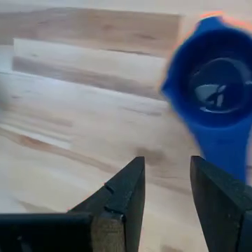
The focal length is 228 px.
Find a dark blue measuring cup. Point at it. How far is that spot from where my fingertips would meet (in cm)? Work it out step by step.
Where the fingertips would meet: pixel (170, 165), depth ≈ 10.9 cm
Dark blue measuring cup: pixel (221, 77), depth ≈ 20.7 cm
Forward = object depth - fingertip depth = 20.7 - 10.9 = 9.8 cm
Right of the fingertips ≈ 5.6 cm
Down from the fingertips ≈ -6.4 cm
Distance = sqrt(forward^2 + right^2 + down^2) = sqrt(9.8^2 + 5.6^2 + (-6.4)^2) = 13.0 cm
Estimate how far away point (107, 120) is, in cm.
27.3
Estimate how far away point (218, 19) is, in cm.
16.3
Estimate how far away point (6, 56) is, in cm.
32.0
